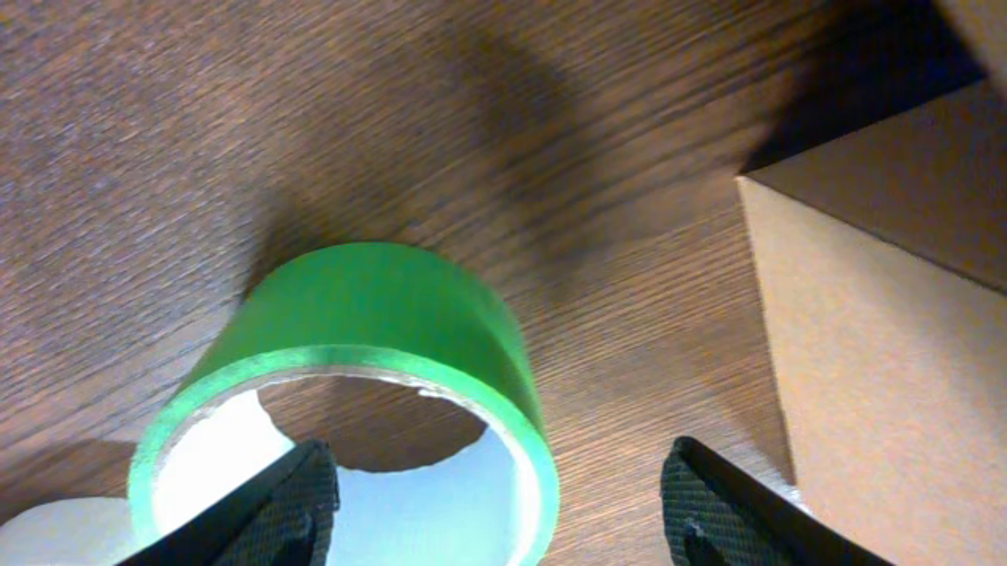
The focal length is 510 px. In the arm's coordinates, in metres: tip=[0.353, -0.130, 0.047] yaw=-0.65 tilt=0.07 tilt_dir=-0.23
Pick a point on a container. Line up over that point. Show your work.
Container: pixel (881, 299)
Where the gripper would land: (499, 433)
Error right in the picture ≈ 0.068 m
Error up in the picture ≈ 0.031 m
Picture right, in the arm's axes = (cos(yaw), sin(yaw)) = (cos(-0.65), sin(-0.65)) = (0.796, -0.605)
Picture up, in the arm's axes = (-sin(yaw), cos(yaw)) = (0.605, 0.796)
Move = error right · picture right + error up · picture up = 0.068 · (0.796, -0.605) + 0.031 · (0.605, 0.796) = (0.073, -0.016) m
Goal = tip + move = (0.353, -0.130) + (0.073, -0.016) = (0.426, -0.146) m
Distance to move = √(0.073² + (-0.016)²) = 0.075 m
Already lined up (within 0.02 m)? 0.075 ≥ 0.02, so no
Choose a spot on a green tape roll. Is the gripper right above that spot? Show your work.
Green tape roll: pixel (379, 362)
Where the gripper would land: (499, 433)
Error right in the picture ≈ -0.022 m
Error up in the picture ≈ 0.019 m
Picture right, in the arm's axes = (cos(yaw), sin(yaw)) = (cos(-0.65), sin(-0.65)) = (0.796, -0.605)
Picture up, in the arm's axes = (-sin(yaw), cos(yaw)) = (0.605, 0.796)
Move = error right · picture right + error up · picture up = -0.022 · (0.796, -0.605) + 0.019 · (0.605, 0.796) = (-0.006, 0.028) m
Goal = tip + move = (0.353, -0.130) + (-0.006, 0.028) = (0.347, -0.102) m
Distance to move = √((-0.006)² + 0.028²) = 0.029 m
Lined up (within 0.02 m)? 0.029 ≥ 0.02, so no
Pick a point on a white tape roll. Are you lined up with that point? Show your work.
White tape roll: pixel (47, 532)
Where the gripper would land: (499, 433)
Error right in the picture ≈ -0.138 m
Error up in the picture ≈ -0.066 m
Picture right, in the arm's axes = (cos(yaw), sin(yaw)) = (cos(-0.65), sin(-0.65)) = (0.796, -0.605)
Picture up, in the arm's axes = (-sin(yaw), cos(yaw)) = (0.605, 0.796)
Move = error right · picture right + error up · picture up = -0.138 · (0.796, -0.605) + (-0.066) · (0.605, 0.796) = (-0.150, 0.031) m
Goal = tip + move = (0.353, -0.130) + (-0.150, 0.031) = (0.203, -0.099) m
Distance to move = √((-0.150)² + 0.031²) = 0.153 m
Lined up (within 0.02 m)? 0.153 ≥ 0.02, so no
